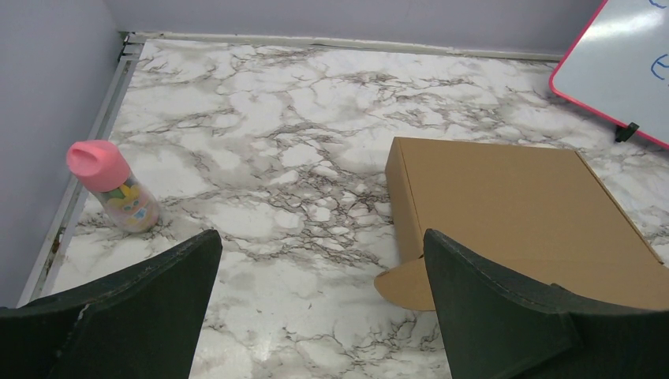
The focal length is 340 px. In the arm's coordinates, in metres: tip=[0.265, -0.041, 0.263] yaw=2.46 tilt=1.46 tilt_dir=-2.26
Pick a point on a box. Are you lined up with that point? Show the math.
Box: pixel (517, 200)
Spot straight below the gripper: (305, 344)
Offset right in the picture ≈ 0.231 m
Offset up in the picture ≈ 0.139 m
Picture right, in the arm's axes = (cos(yaw), sin(yaw)) = (cos(2.46), sin(2.46)) = (-0.777, 0.630)
Picture up, in the arm's axes = (-sin(yaw), cos(yaw)) = (-0.630, -0.777)
Move = offset right · picture right + offset up · picture up = 0.231 · (-0.777, 0.630) + 0.139 · (-0.630, -0.777) = (-0.267, 0.038) m
Target = tip + move = (0.265, -0.041) + (-0.267, 0.038) = (-0.002, -0.003) m
Distance to move = √((-0.267)² + 0.038²) = 0.270 m
Lined up (within 0.02 m)? 0.270 ≥ 0.02, so no
